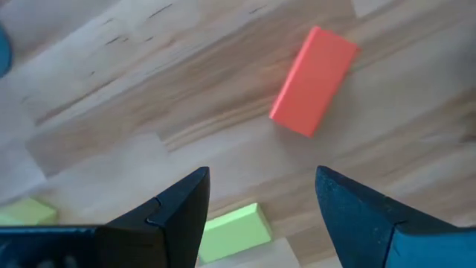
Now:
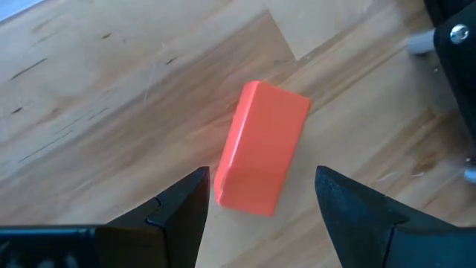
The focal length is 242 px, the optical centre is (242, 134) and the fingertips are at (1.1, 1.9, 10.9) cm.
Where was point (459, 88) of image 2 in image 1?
out of view
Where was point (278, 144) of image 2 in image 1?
[325, 79]
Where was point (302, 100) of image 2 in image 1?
[352, 46]
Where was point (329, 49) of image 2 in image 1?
[391, 10]
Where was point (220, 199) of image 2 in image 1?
[272, 117]
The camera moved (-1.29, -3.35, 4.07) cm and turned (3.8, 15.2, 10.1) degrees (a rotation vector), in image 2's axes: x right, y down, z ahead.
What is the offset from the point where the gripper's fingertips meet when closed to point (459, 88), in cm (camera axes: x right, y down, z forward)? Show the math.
Match in image 1: out of view, so can't triangulate
Depth ≈ 14.0 cm
Right of the camera ≈ 12.7 cm
Down from the camera ≈ -2.7 cm
From the fingertips = (right, down, depth) - fingertips = (12.7, -2.7, 14.0) - (1.1, 1.9, 10.9) = (11.6, -4.6, 3.1) cm
Between the fingers? no
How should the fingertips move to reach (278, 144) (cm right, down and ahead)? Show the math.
Match in image 1: (325, 79)
Lens distortion: small
Without the rotation = (325, 79) rotated by (-3.8, -15.2, -10.1) degrees = (249, 90)
Shift in y = 90 - 144 = -54 px
Pixels from centre = 90 - 134 = -44 px
Depth = (focal length · move down - pixels from centre · move ahead) / shift = (242 · (-3.35) - (-44) · 4.07) / (-54) = (-810.7 - (-179.08)) / (-54) = -631.62 / (-54) = 11.7 cm
Right of the camera = (x - centre x) · depth / focal length = (278 - 242) · 11.7 / 242 = 1.7 cm
Down from the camera = (y - centre y) · depth / focal length = (144 - 134) · 11.7 / 242 = 0.5 cm
From the fingertips = (right, down, depth) - fingertips = (1.7, 0.5, 11.7) - (1.1, 1.9, 10.9) = (0.6, -1.4, 0.8) cm
Between the fingers? maybe
